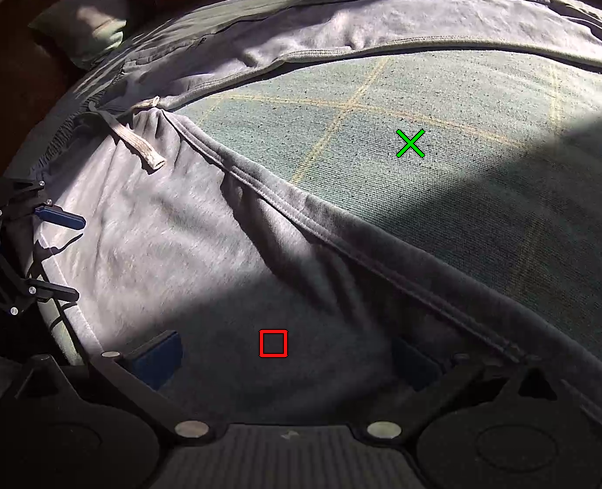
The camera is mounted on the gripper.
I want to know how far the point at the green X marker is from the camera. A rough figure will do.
21 cm.
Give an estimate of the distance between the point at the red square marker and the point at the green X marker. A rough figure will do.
16 cm.
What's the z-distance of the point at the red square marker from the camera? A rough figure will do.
18 cm.
